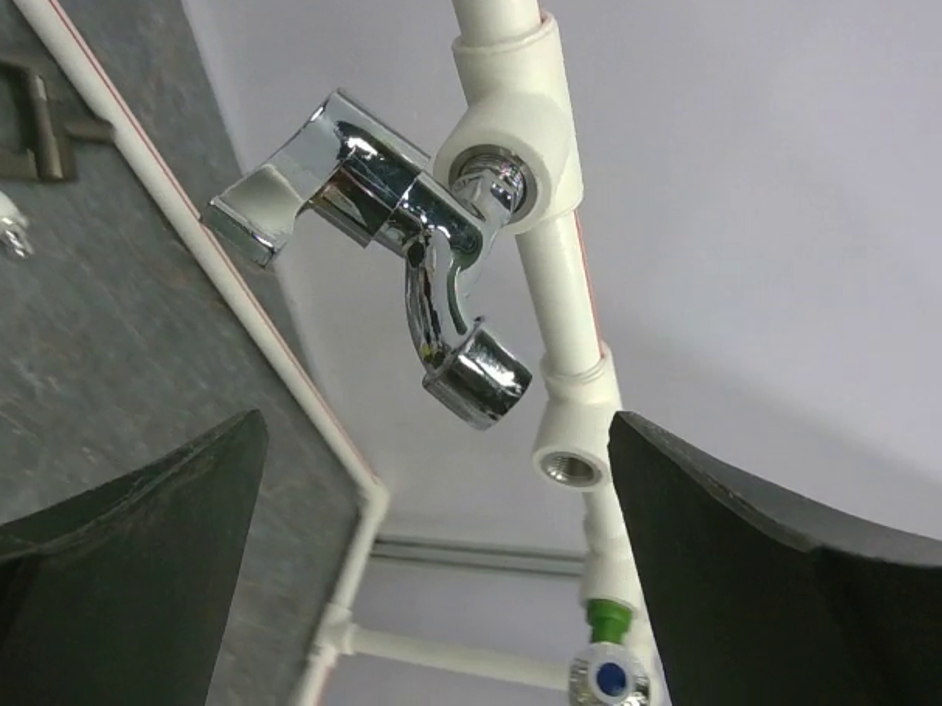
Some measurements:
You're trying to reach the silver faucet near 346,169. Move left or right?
left
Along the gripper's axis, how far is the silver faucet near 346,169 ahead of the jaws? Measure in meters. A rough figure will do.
0.04
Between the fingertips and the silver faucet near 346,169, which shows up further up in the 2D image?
the silver faucet near 346,169
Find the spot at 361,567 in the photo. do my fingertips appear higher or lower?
higher
